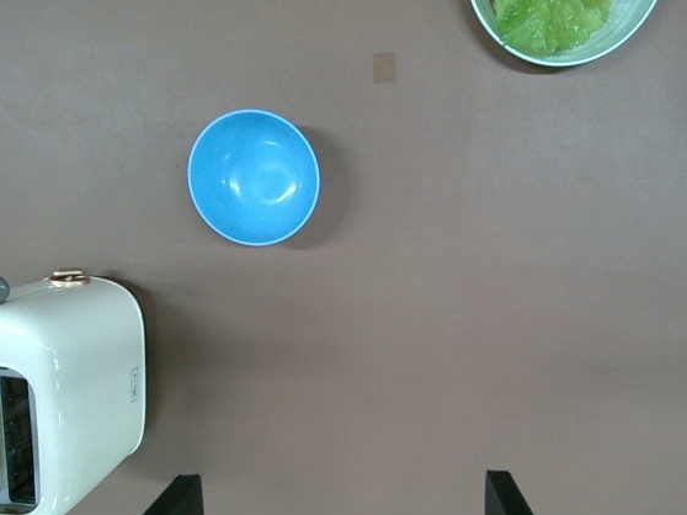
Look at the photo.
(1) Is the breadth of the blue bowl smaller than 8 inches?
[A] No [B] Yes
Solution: [B]
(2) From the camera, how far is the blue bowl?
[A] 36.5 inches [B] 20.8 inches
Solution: [B]
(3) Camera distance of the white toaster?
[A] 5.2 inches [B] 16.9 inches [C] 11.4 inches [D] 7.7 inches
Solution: [B]
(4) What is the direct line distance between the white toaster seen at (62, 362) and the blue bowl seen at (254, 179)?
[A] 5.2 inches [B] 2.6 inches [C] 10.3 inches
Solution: [C]
